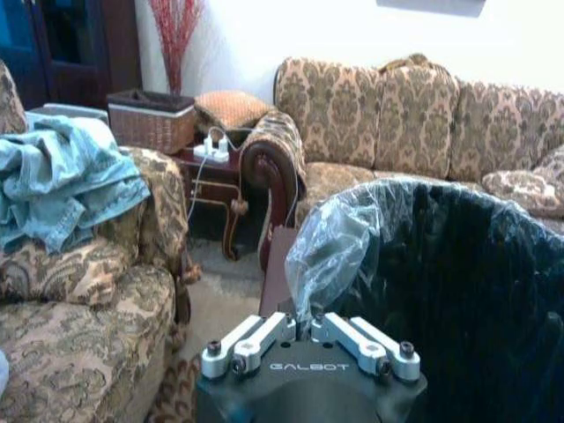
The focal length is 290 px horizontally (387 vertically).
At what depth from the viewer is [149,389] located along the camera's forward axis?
105.4 cm

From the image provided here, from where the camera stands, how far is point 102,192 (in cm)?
95.2

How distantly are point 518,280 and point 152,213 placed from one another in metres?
1.044

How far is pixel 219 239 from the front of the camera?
6.552 feet

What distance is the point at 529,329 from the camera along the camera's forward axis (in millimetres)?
227

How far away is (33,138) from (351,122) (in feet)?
5.601

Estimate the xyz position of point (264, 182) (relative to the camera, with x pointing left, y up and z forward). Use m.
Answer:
(0.114, 0.126, 1.577)

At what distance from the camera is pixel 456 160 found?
2.022 m

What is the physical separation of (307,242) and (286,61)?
1967mm

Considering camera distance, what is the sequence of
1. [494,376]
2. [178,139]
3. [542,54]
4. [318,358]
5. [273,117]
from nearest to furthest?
1. [318,358]
2. [494,376]
3. [178,139]
4. [273,117]
5. [542,54]

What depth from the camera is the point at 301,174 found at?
1625 mm

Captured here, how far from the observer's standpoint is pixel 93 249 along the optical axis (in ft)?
2.977

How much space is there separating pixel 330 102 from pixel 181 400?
1602mm

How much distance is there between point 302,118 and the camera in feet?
6.615

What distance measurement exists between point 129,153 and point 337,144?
1.357 m

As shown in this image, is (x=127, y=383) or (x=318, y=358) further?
(x=127, y=383)

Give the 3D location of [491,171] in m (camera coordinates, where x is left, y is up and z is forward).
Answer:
(-1.437, 0.218, 1.983)

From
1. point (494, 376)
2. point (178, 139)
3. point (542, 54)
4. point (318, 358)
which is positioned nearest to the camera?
point (318, 358)

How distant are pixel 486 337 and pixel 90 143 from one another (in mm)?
1122

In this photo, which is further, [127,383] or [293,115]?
[293,115]

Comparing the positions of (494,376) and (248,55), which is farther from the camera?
(248,55)

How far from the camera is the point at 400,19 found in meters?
2.094

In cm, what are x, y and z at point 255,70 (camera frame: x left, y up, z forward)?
(24.0, 84.1, 225.3)
